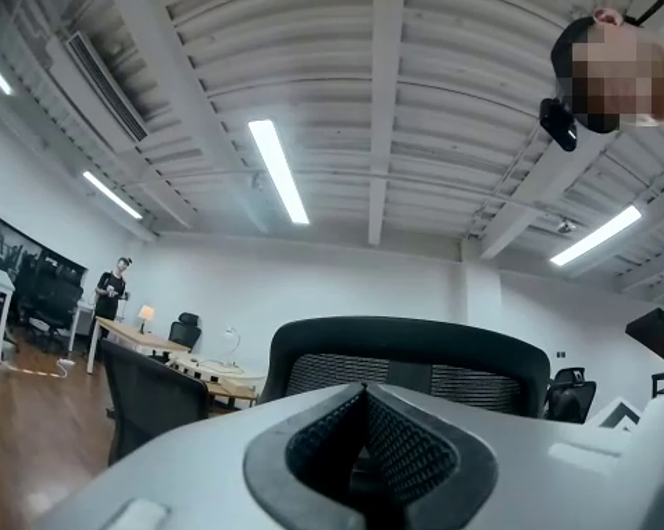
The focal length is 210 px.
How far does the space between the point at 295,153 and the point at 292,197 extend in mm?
602

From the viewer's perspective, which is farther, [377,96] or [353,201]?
[353,201]

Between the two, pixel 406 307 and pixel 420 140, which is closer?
pixel 420 140

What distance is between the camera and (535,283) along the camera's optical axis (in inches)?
91.55

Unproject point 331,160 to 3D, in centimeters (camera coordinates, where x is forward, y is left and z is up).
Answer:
(210.5, 2.4, 109.6)

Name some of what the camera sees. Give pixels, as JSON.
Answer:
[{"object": "person", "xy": [120, 286]}]

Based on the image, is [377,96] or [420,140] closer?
[377,96]

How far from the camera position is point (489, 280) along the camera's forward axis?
7.536 ft

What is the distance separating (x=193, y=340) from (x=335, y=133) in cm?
323.6

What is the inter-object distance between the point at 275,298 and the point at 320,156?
1885 millimetres

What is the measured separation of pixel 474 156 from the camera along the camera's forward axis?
5.210 ft

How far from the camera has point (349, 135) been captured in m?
1.791

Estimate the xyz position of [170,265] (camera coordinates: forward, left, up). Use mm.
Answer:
(3420, 2953, 43)

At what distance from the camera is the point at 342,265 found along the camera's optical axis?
2.895 m

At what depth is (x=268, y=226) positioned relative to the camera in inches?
125.45

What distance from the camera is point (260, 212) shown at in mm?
2932

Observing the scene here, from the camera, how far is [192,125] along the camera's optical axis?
1589 mm

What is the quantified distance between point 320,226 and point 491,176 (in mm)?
2273
